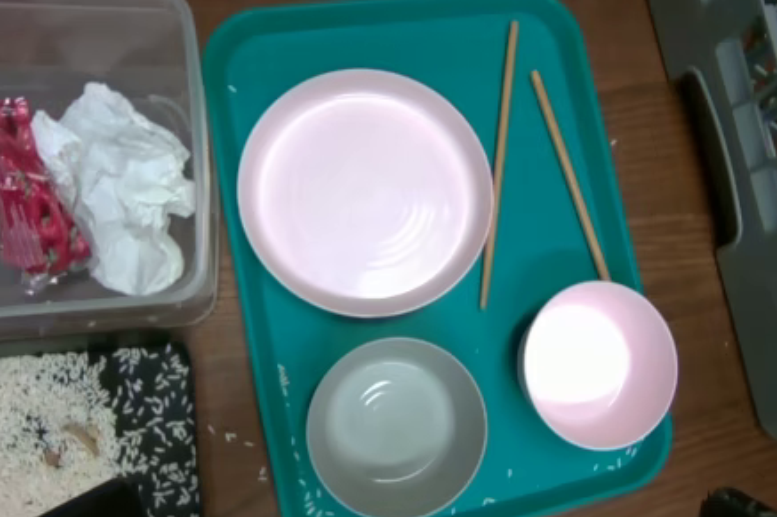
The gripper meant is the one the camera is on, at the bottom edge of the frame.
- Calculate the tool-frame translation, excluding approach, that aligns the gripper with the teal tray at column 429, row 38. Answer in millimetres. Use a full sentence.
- In the gripper's own frame, pointing the fingers straight at the teal tray at column 429, row 38 calls for a shift of 4 millimetres to the right and 63 millimetres up.
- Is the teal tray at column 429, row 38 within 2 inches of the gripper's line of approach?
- nope
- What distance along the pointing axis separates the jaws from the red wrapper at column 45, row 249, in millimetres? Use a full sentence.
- Counting only the direction the gripper points, the red wrapper at column 45, row 249 is ahead of the jaw tips by 275 millimetres.
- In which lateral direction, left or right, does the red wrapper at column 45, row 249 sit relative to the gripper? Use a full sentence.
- Relative to the gripper, the red wrapper at column 45, row 249 is on the left.
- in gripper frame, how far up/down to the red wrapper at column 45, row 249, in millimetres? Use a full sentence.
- The up/down move of the end effector in its own frame that lines it up with the red wrapper at column 45, row 249 is 56 millimetres down.
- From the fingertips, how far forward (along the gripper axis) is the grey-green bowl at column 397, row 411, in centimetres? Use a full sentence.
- Only counting the approach direction, the grey-green bowl at column 397, row 411 is forward of the fingertip plane by 27.4 centimetres.
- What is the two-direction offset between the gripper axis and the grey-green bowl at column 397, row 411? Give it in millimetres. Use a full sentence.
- Aligning the claw with the grey-green bowl at column 397, row 411 in the end effector's frame takes 20 millimetres to the left and 181 millimetres down.
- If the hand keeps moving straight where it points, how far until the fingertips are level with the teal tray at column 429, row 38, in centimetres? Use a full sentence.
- The approach depth from the fingertips to the teal tray at column 429, row 38 is about 44.0 centimetres.
